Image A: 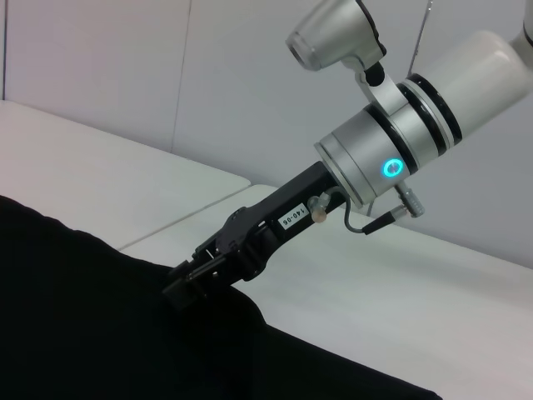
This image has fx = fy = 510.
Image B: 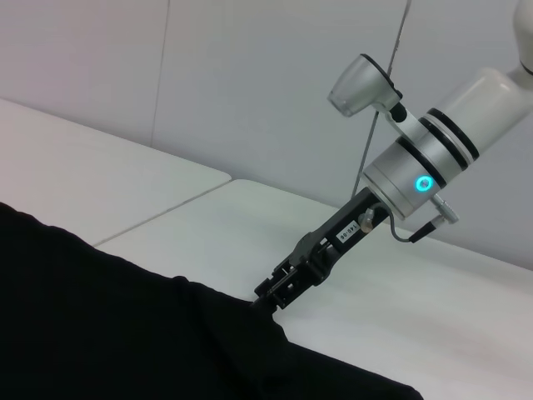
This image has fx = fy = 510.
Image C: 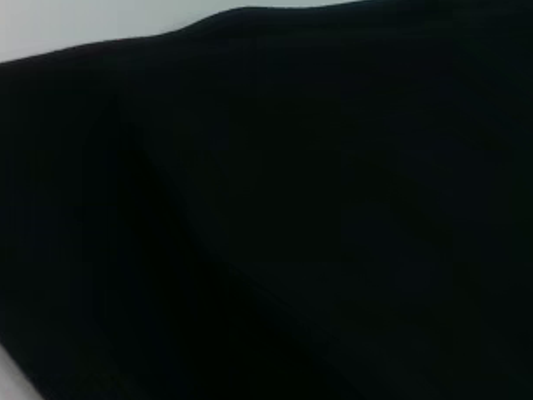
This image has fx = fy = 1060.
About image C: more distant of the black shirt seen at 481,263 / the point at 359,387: the black shirt seen at 481,263
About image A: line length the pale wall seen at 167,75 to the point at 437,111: 64 centimetres
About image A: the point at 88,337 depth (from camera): 40 centimetres
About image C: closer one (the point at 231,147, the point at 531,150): the point at 231,147
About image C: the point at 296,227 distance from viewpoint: 28 centimetres
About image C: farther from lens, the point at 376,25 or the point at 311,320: the point at 376,25
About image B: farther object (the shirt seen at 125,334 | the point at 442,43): the point at 442,43
